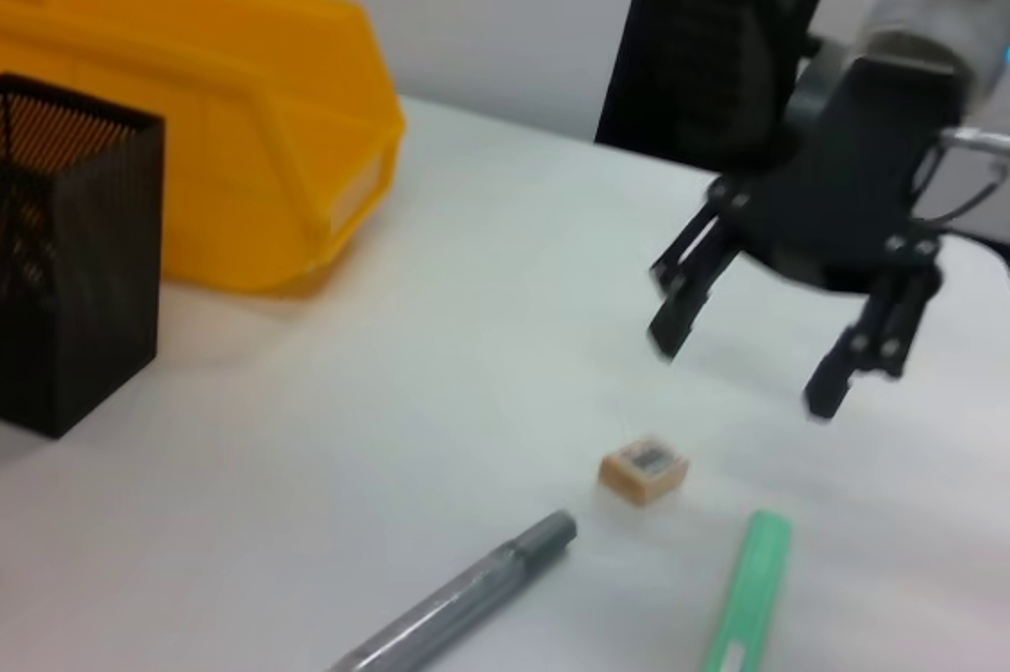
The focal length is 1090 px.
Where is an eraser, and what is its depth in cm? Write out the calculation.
Location: (644, 470)
Endpoints: (616, 452), (672, 489)
Size in pixels = sqrt((672 - 616)^2 + (489 - 452)^2) = 67 px
True size: about 2.7 cm
Distance from the camera = focal length * true size / size in pixels = 1090 * 2.7 / 67 = 43.9 cm
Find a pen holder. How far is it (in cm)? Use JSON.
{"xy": [18, 242], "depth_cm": 36.9}
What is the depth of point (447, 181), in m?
0.688
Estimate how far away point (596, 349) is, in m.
0.533
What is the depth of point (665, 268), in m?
0.423
